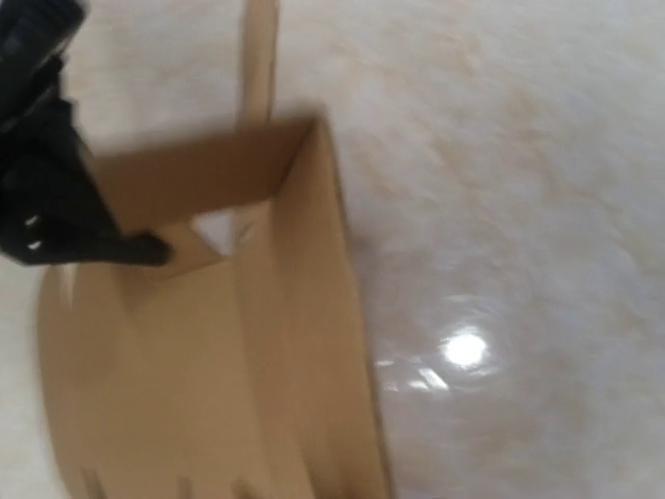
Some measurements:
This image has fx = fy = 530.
point (399, 299) camera distance	33.9 centimetres
depth reading for point (306, 102)	42.6 centimetres
closer one (point (40, 38), point (58, 442))	point (40, 38)
depth to point (596, 44)	37.7 centimetres
viewer distance to point (554, 257)	32.3 centimetres
true distance point (506, 281) to point (306, 102)	21.7 centimetres
